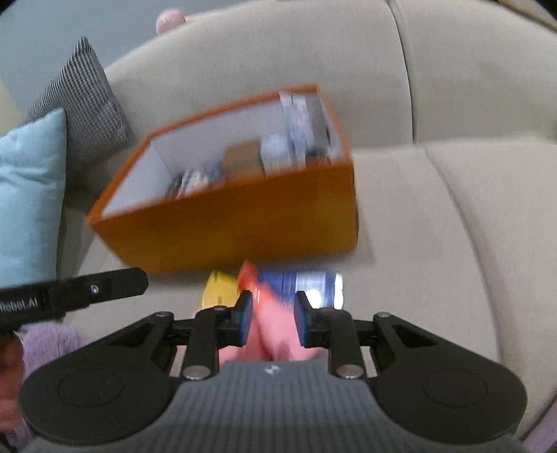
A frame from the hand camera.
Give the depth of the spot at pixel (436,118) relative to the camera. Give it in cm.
38.8cm
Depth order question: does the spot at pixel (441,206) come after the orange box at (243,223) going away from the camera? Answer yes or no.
Yes
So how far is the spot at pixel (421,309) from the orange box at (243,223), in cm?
19.5cm
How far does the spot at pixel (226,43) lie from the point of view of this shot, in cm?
35.8cm
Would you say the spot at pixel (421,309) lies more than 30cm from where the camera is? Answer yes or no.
No
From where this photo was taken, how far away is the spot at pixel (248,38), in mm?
352mm
